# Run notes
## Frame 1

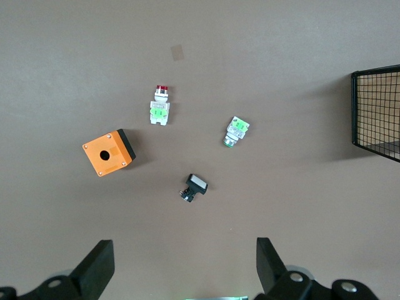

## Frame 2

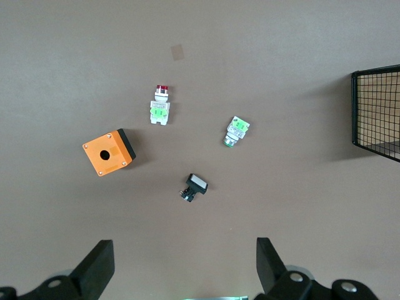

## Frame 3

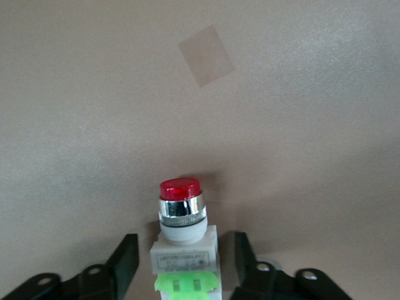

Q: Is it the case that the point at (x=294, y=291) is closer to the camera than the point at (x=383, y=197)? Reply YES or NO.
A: YES
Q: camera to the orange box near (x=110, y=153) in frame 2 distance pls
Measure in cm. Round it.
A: 50 cm
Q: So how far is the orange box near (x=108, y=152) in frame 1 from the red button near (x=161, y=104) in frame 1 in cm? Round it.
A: 15 cm
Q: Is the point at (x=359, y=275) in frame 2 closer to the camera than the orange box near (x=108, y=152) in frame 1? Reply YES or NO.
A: NO
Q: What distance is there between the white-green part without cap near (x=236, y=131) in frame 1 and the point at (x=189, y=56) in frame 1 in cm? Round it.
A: 19 cm
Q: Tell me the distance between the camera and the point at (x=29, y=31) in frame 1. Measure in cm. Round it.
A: 51 cm
